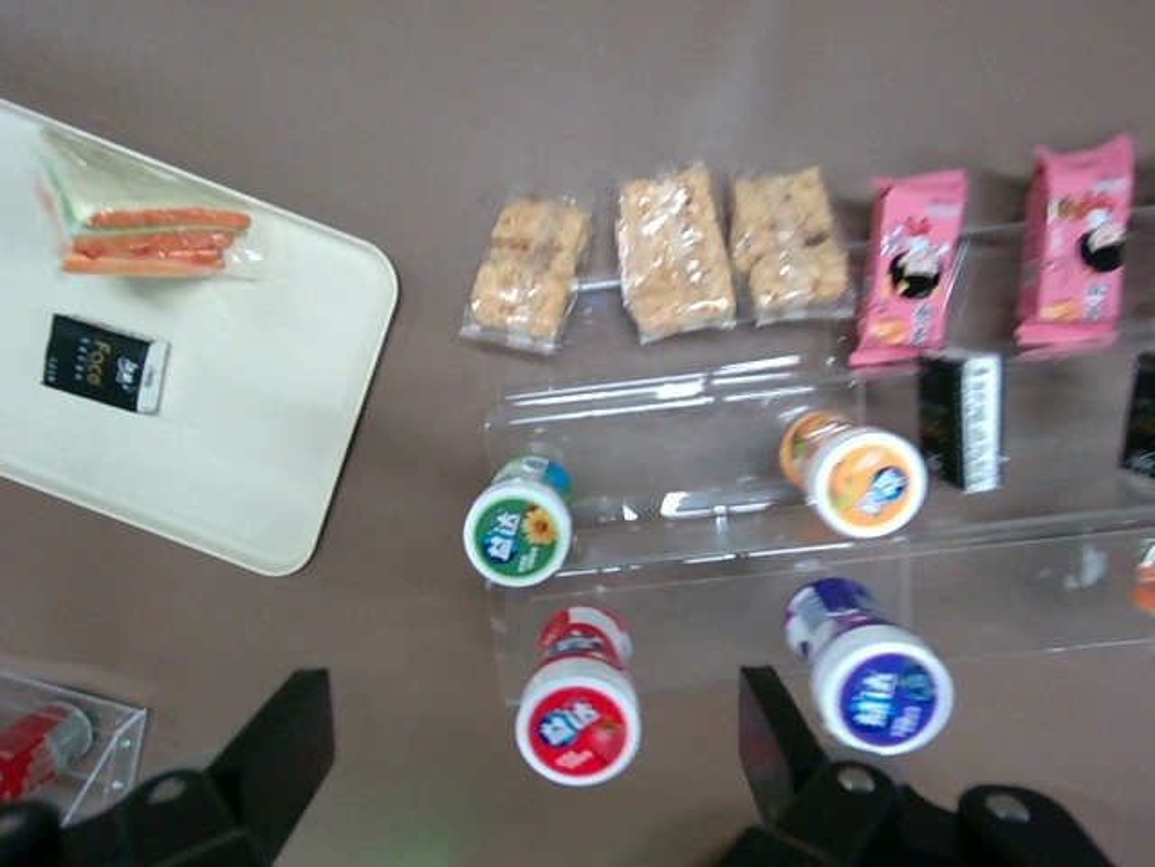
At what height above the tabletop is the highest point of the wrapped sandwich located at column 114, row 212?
Approximately 108 mm.
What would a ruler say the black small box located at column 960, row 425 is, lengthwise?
Approximately 76 mm.
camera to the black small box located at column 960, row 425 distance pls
Approximately 374 mm.
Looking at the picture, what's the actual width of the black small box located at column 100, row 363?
Approximately 52 mm.
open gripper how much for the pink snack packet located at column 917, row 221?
Approximately 54 mm.
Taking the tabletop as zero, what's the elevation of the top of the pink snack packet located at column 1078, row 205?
Approximately 68 mm.
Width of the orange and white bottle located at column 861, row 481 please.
Approximately 55 mm.
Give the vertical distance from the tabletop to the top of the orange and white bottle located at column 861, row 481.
Approximately 172 mm.
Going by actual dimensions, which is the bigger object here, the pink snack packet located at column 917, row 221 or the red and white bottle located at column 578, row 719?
The pink snack packet.
